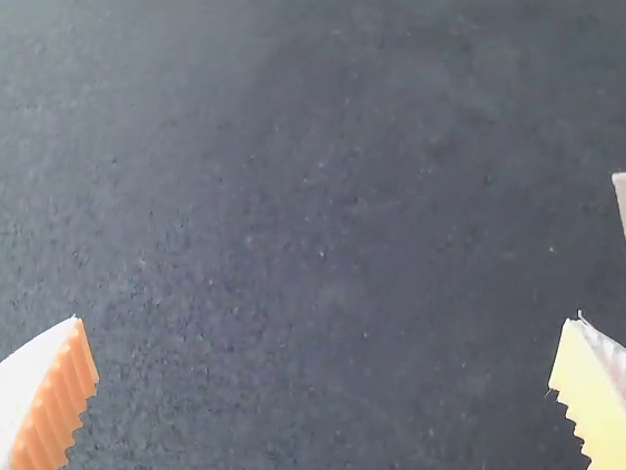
(1) which one closer to camera, the surface at (619, 28) or the surface at (566, 216)?
Solution: The surface at (566, 216)
(2) Which of the surface at (463, 281) and the surface at (119, 199) is at the front, depth-wise?
Solution: The surface at (463, 281)
(3) Quick one: depth of the surface at (456, 48)? No need to be exact.
Solution: Around 369 mm
(4) Range to the surface at (345, 312)? No need to be exact.
Solution: Around 293 mm
(5) the depth at the surface at (620, 320)? No need to be exact.
Solution: Around 266 mm
(6) How far apart are the surface at (463, 281) and the surface at (566, 216) in real space, point to point? No need to be exact.
Solution: Around 69 mm
